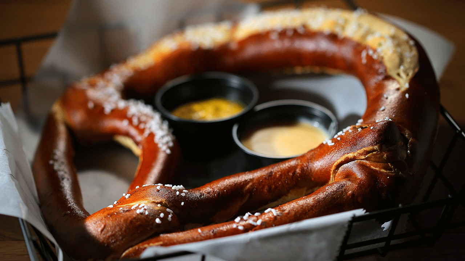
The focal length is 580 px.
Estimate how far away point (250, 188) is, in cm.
30.5
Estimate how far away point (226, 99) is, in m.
0.405
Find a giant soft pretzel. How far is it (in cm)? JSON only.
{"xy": [278, 186], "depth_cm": 30.5}
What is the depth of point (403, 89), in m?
0.331
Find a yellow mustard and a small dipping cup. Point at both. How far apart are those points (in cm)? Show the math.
Yellow mustard: at (208, 109), depth ≈ 39.0 cm
Small dipping cup: at (282, 118), depth ≈ 37.6 cm
Difference across the image ≈ 4.9 cm
Depth difference = 39.0 - 37.6 = 1.4 cm
Straight-line distance = sqrt(difference across the image^2 + depth difference^2) = sqrt(4.9^2 + 1.4^2) = 5.1 cm
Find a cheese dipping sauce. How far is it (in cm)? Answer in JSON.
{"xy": [284, 138], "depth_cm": 36.0}
